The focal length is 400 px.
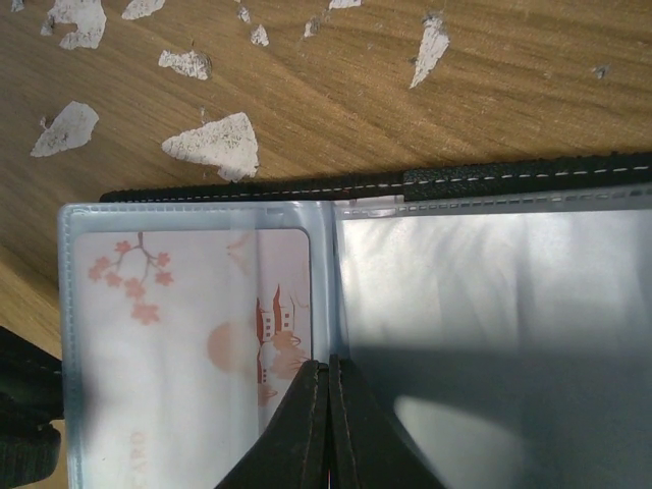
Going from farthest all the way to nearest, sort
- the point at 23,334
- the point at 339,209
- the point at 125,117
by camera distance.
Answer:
the point at 23,334, the point at 125,117, the point at 339,209

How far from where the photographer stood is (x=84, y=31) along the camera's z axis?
0.424 ft

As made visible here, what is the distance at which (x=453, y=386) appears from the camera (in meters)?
0.08

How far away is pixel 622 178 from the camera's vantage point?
0.234 ft

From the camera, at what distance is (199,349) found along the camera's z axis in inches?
3.76

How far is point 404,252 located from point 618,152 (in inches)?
1.71

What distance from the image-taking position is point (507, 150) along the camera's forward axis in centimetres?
8.1

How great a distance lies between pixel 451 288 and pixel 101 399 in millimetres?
87

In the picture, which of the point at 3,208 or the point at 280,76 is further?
the point at 3,208

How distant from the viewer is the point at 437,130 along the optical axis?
0.282 ft

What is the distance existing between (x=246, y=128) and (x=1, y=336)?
7.8 centimetres

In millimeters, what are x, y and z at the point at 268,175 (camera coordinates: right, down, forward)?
(-15, -18, 104)

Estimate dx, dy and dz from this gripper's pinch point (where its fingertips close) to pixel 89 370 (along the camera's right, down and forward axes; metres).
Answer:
(-0.059, -0.003, 0.001)

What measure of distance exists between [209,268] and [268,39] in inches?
2.37

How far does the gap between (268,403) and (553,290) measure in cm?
6.7

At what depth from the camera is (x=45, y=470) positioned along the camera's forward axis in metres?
0.09

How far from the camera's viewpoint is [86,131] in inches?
5.18

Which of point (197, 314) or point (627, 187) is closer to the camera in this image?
point (627, 187)

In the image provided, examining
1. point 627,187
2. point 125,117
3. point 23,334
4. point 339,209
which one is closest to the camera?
point 627,187

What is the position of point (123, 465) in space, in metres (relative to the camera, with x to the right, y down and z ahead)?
(-0.050, 0.054, 0.098)

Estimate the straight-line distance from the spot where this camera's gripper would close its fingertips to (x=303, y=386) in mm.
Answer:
20

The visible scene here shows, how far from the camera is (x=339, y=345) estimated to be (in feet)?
0.30

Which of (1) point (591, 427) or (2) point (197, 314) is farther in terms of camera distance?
(2) point (197, 314)

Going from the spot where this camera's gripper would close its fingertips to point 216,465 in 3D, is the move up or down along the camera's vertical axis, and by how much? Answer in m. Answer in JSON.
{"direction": "down", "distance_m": 0.021}

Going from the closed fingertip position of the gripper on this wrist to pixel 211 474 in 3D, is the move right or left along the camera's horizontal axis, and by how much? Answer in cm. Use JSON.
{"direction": "left", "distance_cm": 2.9}

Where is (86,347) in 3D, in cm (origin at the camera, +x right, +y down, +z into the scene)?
(-5.9, 2.5, 9.6)
